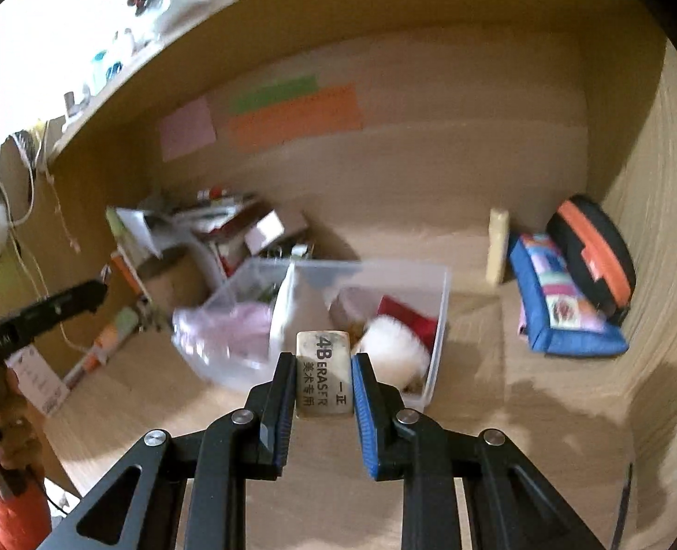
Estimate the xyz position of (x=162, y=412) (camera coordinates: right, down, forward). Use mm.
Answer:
(-208, 162, 266)

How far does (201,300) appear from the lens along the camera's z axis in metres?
0.409

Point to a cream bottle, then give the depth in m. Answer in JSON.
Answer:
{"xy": [497, 244], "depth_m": 0.316}

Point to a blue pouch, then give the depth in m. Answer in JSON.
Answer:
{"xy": [553, 299], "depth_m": 0.221}

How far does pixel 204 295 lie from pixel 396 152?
353mm

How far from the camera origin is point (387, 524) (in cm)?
14.8

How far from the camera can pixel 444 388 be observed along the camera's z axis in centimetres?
24.4

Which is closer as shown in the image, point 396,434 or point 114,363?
point 396,434

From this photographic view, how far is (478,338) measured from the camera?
0.285 meters

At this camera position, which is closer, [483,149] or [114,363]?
[483,149]

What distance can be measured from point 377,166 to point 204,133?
29.2 cm

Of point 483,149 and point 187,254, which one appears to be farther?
point 187,254

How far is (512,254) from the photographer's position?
12.44 inches

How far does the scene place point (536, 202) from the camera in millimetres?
312

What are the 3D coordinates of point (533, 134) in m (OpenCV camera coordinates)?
(0.246, -0.180, 0.268)

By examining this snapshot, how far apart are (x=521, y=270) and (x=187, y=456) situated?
1.118ft

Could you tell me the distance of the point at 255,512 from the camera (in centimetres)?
16.6

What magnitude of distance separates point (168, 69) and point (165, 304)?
0.316 meters

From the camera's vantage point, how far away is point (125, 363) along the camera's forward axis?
350 mm
